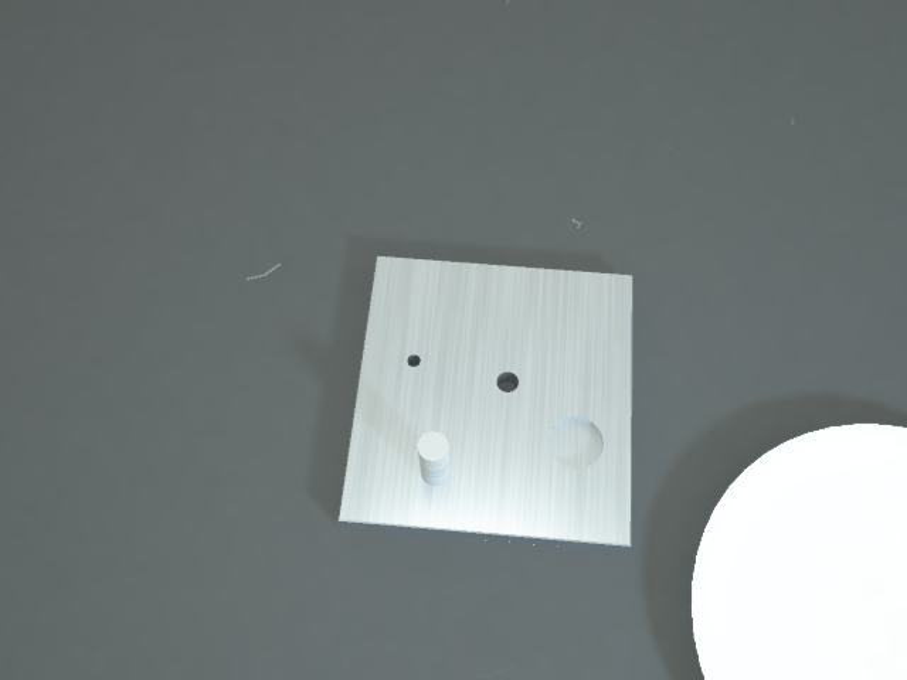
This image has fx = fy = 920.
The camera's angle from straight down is 26 deg.
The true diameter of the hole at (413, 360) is 0.5 centimetres.
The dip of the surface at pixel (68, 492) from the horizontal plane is 0 deg.
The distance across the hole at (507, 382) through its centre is 0.8 centimetres.
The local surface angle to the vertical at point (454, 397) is 90 deg.
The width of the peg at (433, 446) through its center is 0.9 centimetres.
